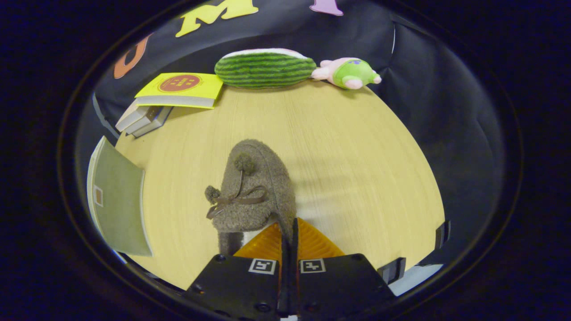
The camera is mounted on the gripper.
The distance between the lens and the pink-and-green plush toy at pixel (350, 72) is 10.6 inches.
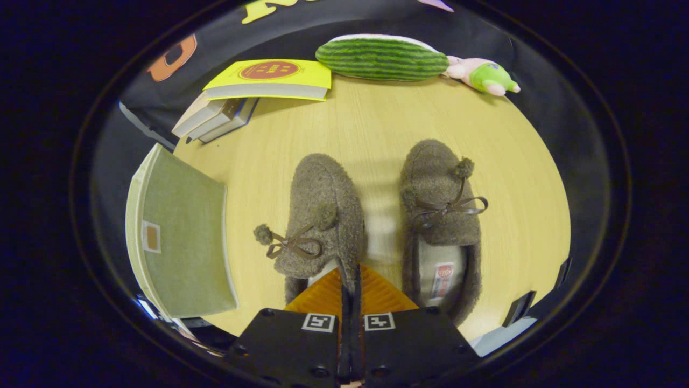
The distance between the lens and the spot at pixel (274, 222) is 8.8 inches.
